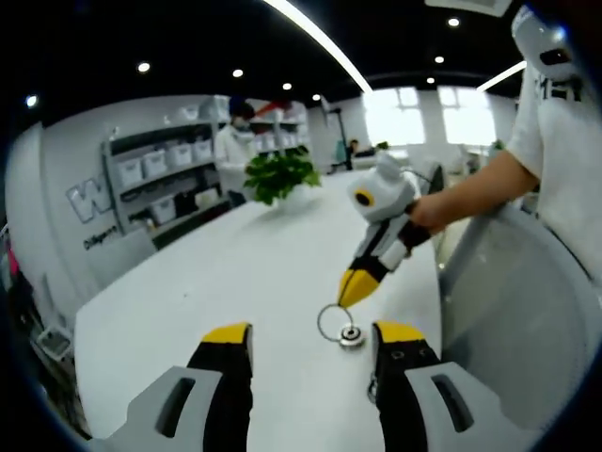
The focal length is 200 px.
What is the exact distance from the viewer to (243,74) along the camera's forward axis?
265.5cm

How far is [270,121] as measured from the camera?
120.17 inches

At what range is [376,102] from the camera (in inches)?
157.71

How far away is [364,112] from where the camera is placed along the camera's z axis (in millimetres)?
4255

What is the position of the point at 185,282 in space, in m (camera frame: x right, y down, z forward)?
(-0.376, 0.159, 0.527)

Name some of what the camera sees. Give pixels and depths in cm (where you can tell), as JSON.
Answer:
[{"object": "potted plant", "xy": [277, 174], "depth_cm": 85.0}, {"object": "ring", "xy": [331, 322]}, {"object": "wheel", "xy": [352, 335], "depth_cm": 25.6}]

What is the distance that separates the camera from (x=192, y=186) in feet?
8.175

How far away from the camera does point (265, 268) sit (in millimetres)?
526

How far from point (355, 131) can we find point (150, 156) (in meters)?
4.531

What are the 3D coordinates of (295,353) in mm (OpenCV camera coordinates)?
(-17, 187, 268)

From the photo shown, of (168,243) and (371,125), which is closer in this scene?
(168,243)

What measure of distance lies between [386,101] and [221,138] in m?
4.305

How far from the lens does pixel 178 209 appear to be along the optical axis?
2020 millimetres

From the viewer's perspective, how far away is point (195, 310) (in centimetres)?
39.9

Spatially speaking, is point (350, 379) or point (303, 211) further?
point (303, 211)

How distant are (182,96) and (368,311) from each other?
334.0 cm

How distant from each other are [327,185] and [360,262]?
1210mm

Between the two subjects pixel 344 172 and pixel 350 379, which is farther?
pixel 344 172
